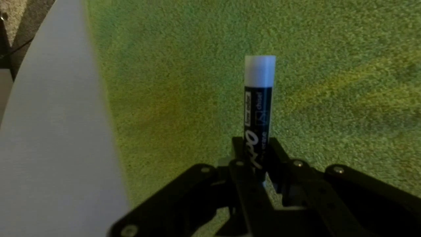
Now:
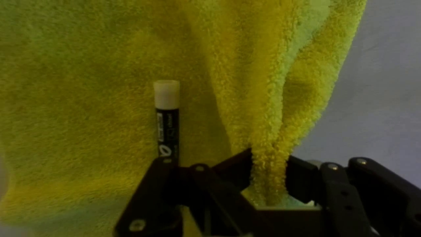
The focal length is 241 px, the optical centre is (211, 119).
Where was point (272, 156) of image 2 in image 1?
moved
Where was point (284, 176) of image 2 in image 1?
on the gripper
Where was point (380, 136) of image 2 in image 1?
out of view
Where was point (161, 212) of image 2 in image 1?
on the gripper
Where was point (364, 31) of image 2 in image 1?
out of view
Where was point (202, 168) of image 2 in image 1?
on the gripper
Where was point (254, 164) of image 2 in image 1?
moved
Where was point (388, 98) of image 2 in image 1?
out of view
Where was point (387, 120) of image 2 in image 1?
out of view
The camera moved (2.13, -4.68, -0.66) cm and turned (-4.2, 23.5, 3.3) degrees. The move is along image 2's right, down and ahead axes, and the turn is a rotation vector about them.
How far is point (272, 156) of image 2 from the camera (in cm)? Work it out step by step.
Same point in image 1: it moved, so can't triangulate
Depth by eye ≈ 14.0 cm
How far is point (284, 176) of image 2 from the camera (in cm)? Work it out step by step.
Same point in image 1: it moves with the camera, so can't triangulate
Depth by eye ≈ 13.5 cm
